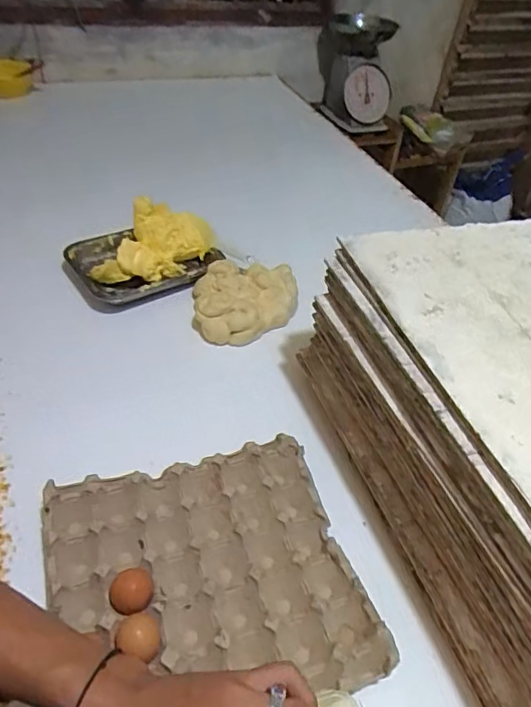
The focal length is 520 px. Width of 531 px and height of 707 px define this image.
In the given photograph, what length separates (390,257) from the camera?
2.128 ft

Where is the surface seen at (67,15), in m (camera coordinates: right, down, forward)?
(-0.682, -1.168, 1.799)

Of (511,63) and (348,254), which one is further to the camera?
(511,63)

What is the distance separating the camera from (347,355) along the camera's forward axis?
25.75 inches

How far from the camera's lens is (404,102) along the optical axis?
2.129 meters

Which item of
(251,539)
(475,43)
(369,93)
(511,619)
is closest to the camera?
(511,619)

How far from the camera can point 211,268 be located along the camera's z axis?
3.045ft

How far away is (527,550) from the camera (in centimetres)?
42.5

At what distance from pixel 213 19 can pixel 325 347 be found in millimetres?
1946

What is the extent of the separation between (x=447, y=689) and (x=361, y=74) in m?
1.890

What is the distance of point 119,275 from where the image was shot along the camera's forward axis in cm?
92.9

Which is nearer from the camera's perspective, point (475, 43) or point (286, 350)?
point (286, 350)

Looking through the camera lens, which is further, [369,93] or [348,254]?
[369,93]

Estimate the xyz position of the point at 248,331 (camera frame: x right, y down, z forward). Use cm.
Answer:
(-2.9, -3.6, 86.5)

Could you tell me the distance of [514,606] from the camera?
0.441 m

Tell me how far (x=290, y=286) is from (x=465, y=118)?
1.892 m

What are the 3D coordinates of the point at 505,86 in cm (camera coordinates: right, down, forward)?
(106.8, -119.1, 232.3)

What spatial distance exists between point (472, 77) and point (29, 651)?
8.407 ft

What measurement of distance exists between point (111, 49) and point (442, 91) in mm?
1340

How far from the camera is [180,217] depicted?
1.037m

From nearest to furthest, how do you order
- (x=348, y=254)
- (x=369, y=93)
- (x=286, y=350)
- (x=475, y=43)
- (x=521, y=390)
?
1. (x=521, y=390)
2. (x=348, y=254)
3. (x=286, y=350)
4. (x=369, y=93)
5. (x=475, y=43)

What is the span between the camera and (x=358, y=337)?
25.10 inches

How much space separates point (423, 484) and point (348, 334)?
19.5cm
